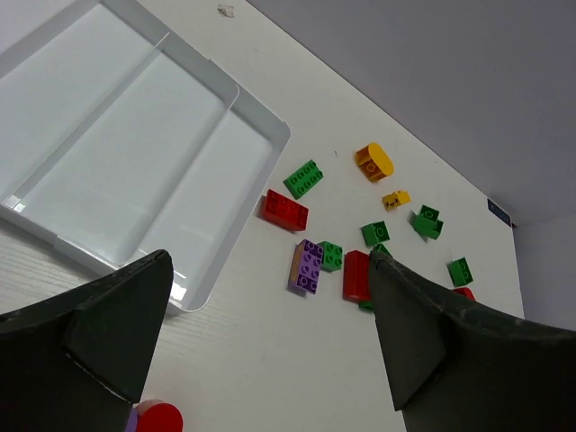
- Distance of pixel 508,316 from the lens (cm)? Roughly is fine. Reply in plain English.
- In this image, the depth of pixel 508,316 is roughly 8 centimetres.
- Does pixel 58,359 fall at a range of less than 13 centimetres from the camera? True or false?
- True
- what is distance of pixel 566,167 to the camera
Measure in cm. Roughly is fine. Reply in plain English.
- From the viewpoint of this photo, pixel 566,167 is 72 centimetres away.
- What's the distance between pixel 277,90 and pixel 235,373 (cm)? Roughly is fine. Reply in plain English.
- The 3D distance between pixel 277,90 and pixel 235,373 comes to 39 centimetres.
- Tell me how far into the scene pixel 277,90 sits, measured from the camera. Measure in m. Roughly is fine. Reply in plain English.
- Measured from the camera, pixel 277,90 is 0.53 metres away.
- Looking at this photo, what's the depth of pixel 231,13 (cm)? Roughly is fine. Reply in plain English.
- Measured from the camera, pixel 231,13 is 52 centimetres away.
